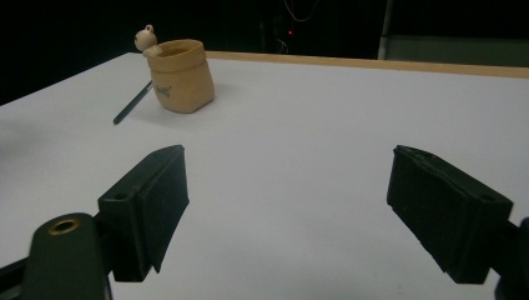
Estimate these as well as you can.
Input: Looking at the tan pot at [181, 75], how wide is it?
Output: Looks like 7.5 cm.
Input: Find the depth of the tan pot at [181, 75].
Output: Somewhere near 32.8 cm.
